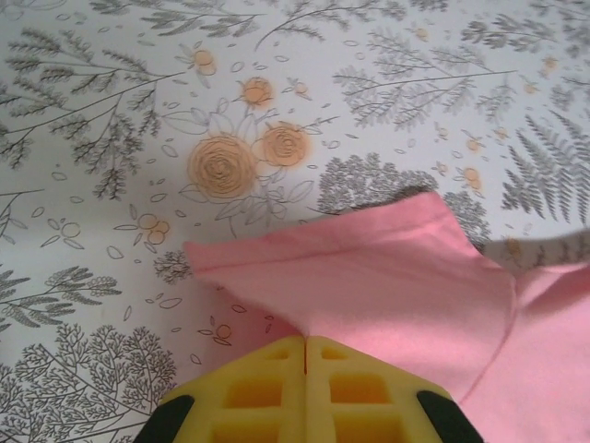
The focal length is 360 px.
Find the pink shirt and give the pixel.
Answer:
[387,286]

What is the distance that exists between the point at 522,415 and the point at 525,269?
9.7cm

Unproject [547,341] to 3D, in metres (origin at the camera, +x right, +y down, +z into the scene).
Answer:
(0.163, 0.078, 0.232)

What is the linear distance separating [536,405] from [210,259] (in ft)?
0.729

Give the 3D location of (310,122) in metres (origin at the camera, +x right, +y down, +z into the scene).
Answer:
(0.008, -0.065, 0.234)

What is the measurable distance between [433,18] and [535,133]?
0.408 ft

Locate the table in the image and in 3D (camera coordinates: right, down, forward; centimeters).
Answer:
(138, 138), at (-9.0, -4.7, 20.1)

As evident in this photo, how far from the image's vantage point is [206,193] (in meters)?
0.206

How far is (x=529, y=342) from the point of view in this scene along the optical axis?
22.8 cm

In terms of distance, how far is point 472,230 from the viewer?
25.3 cm

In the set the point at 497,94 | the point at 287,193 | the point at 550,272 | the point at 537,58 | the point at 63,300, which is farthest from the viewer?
the point at 537,58

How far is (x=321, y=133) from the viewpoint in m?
0.235

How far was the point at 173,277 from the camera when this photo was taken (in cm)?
19.2

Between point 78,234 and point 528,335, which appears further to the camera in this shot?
point 528,335

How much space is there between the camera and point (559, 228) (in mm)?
278

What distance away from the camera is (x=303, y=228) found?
0.692 ft

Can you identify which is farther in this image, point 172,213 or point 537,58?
point 537,58

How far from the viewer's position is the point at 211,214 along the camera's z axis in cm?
20.4

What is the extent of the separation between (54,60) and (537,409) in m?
0.355
